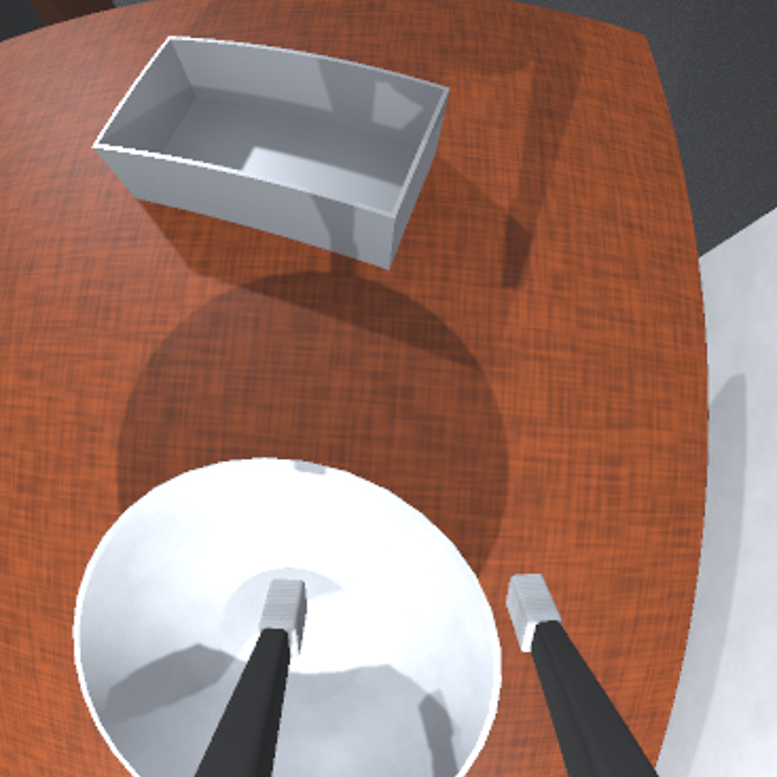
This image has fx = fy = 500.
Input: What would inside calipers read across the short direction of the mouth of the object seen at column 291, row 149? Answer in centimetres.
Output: 7.2
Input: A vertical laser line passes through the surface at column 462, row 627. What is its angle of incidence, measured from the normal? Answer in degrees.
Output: 63
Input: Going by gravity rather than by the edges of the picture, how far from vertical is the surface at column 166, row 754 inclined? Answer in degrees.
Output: 27
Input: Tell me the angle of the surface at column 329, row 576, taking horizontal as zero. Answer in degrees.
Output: 7
